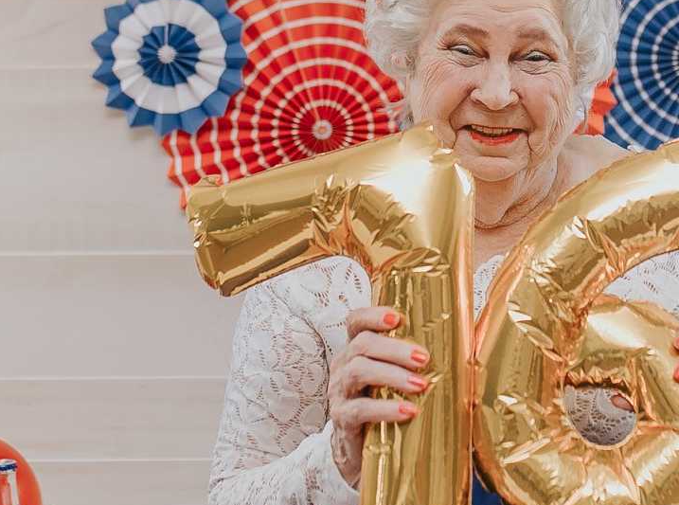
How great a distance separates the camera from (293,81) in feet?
7.23

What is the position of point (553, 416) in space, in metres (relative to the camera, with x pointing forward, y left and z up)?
(1.05, -0.16, -0.12)

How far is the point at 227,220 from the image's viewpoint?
1037mm

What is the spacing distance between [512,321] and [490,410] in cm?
7

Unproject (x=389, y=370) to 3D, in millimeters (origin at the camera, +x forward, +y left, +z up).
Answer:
(1027, -36, -84)

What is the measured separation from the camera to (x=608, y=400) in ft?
4.46

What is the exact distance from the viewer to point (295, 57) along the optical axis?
7.20ft

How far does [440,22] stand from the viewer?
1.35 meters

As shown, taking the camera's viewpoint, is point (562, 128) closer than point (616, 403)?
No

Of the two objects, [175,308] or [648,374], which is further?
[175,308]

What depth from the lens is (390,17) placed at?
1.42 m

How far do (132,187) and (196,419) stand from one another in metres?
0.39

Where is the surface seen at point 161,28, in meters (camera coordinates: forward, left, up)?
(2.20, 0.28, 0.35)

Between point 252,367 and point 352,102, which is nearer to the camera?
point 252,367

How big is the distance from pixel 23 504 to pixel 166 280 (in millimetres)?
525

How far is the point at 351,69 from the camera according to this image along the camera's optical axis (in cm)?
218

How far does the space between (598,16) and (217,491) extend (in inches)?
23.2

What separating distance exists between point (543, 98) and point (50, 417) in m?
1.26

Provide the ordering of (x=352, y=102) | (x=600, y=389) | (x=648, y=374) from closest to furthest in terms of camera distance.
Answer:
(x=648, y=374), (x=600, y=389), (x=352, y=102)

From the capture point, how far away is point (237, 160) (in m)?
2.23

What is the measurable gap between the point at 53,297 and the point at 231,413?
39.0 inches

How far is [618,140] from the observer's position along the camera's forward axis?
7.14 ft

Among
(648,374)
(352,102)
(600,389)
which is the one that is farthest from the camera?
(352,102)
